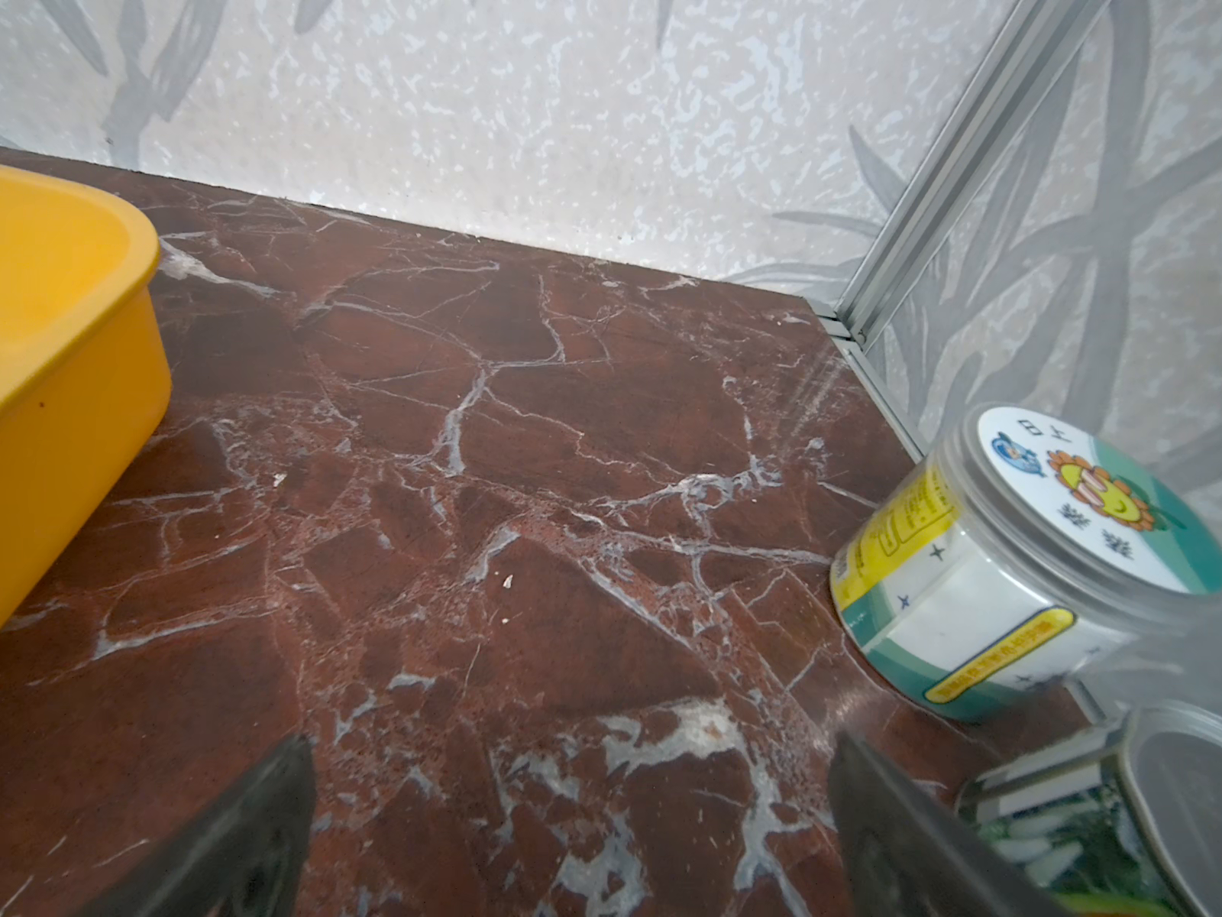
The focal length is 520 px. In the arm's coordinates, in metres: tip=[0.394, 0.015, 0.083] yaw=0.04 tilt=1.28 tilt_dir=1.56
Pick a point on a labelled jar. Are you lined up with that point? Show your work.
Labelled jar: at (1026, 571)
Going straight down, the gripper lands at: (523, 858)
Offset right in the picture ≈ 0.147 m
Offset up in the picture ≈ 0.061 m
Picture right, in the arm's axes = (cos(yaw), sin(yaw)) = (cos(0.04), sin(0.04)) = (0.999, 0.040)
Picture up, in the arm's axes = (-sin(yaw), cos(yaw)) = (-0.040, 0.999)
Move = offset right × picture right + offset up × picture up = 0.147 × (0.999, 0.040) + 0.061 × (-0.040, 0.999) = (0.144, 0.067) m
Target = tip + move = (0.394, 0.015) + (0.144, 0.067) = (0.538, 0.082) m
Distance to move = √(0.144² + 0.067²) = 0.159 m
Lined up (within 0.02 m)? 0.159 ≥ 0.02, so no
